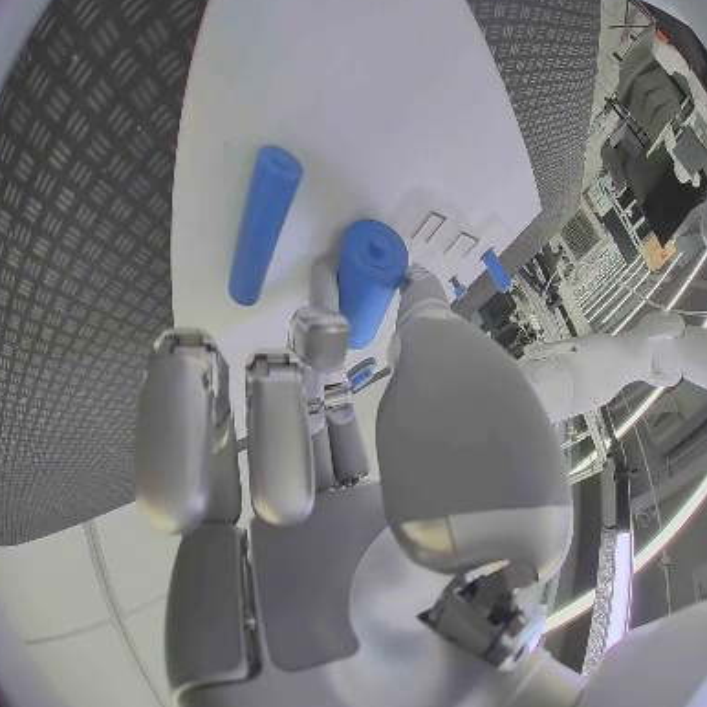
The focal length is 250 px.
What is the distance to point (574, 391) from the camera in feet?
0.98

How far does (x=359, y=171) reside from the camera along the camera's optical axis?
0.09 metres

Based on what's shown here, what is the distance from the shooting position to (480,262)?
279mm

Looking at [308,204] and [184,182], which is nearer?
[184,182]

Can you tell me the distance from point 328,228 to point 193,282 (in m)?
0.06

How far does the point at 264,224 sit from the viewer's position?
0.07 meters

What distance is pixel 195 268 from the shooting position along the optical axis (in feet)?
0.28

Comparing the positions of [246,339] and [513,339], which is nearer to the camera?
[246,339]

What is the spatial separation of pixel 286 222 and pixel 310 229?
13 mm

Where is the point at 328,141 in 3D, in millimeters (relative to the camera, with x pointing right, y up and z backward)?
(-10, 58, -73)

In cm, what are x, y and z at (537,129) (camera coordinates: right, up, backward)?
(13.2, 13.1, -11.7)

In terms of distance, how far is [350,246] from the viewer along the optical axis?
108mm

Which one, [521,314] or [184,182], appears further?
[521,314]

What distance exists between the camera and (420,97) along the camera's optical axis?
0.07m

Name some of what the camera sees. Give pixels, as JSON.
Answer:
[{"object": "blue cylinder", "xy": [372, 279]}]

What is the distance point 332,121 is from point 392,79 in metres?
0.03

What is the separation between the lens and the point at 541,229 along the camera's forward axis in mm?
348

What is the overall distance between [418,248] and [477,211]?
0.07 meters
